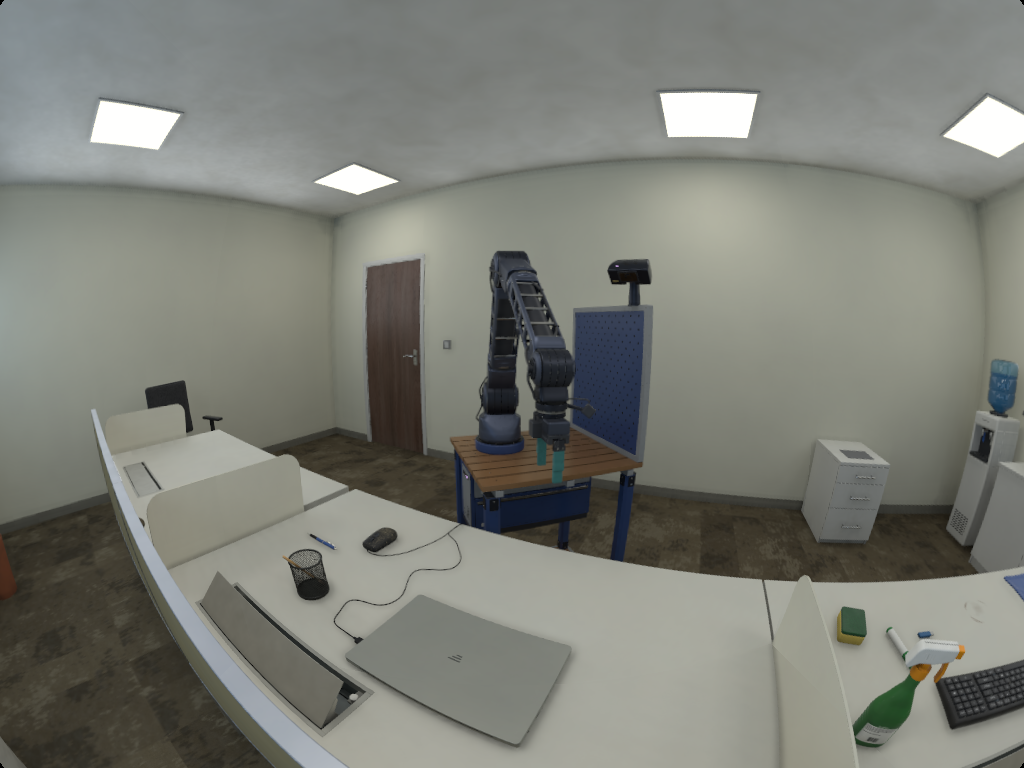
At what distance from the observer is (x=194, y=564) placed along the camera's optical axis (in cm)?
69.9

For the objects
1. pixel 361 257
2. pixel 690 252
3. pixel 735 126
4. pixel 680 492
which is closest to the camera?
pixel 735 126

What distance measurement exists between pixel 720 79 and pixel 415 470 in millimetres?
3742

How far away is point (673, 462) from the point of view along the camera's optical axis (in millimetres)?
2806

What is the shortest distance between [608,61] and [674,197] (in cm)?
137.5

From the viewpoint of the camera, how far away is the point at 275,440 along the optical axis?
367.2 centimetres

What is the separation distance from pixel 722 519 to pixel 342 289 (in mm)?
4473

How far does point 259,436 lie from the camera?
3479mm

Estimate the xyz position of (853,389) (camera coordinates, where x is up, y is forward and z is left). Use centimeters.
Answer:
(-4.1, 208.6, -257.4)

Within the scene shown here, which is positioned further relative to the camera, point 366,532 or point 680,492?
point 680,492

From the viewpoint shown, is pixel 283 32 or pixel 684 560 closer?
pixel 283 32

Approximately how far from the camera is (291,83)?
1363 mm

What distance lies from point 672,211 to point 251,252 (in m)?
3.962

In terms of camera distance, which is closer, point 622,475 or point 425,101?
point 622,475

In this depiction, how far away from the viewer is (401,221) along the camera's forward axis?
363.7 centimetres

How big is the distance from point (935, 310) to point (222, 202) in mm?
6393

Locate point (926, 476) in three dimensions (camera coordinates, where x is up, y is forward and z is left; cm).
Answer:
(-77.0, 177.1, -344.9)

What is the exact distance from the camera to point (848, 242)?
1.948 m

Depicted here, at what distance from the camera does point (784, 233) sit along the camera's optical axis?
218.5cm

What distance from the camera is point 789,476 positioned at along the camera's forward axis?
2.389 metres

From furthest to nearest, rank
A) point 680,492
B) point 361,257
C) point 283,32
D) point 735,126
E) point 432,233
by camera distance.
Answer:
1. point 361,257
2. point 432,233
3. point 680,492
4. point 735,126
5. point 283,32

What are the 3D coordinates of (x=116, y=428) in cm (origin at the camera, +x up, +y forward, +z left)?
(-24.1, 127.2, 213.8)

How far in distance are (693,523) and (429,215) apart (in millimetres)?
3553
